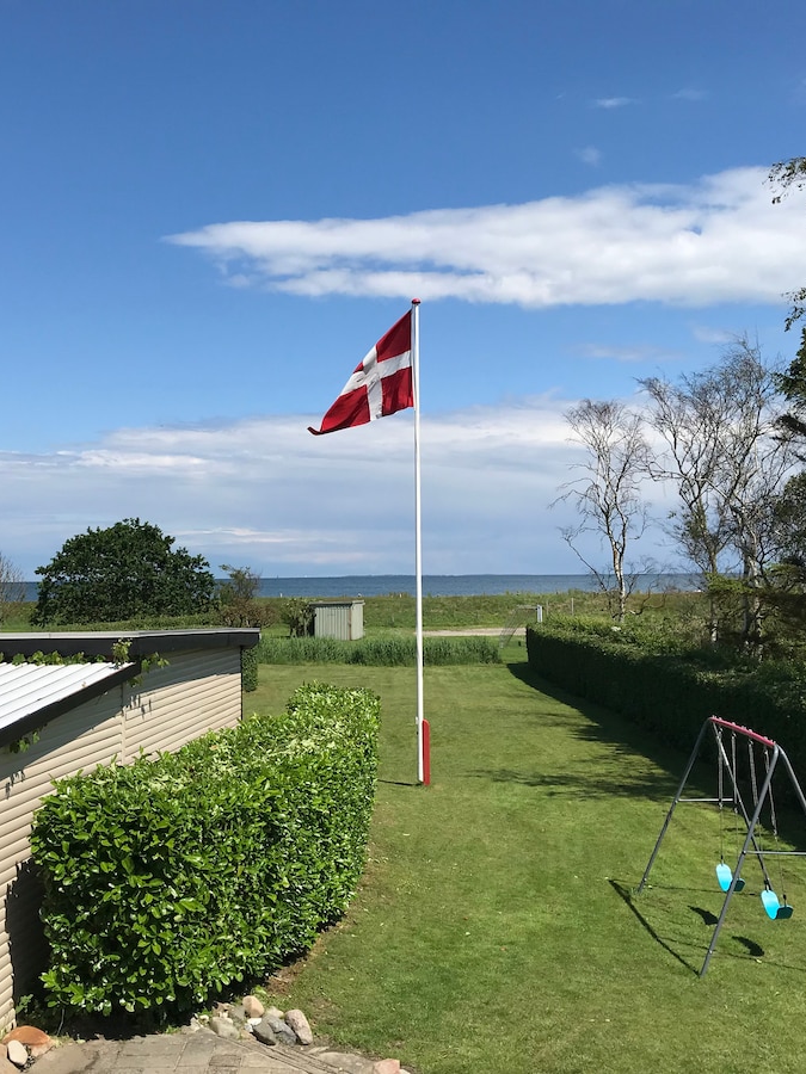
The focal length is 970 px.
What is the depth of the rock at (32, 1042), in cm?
683.6
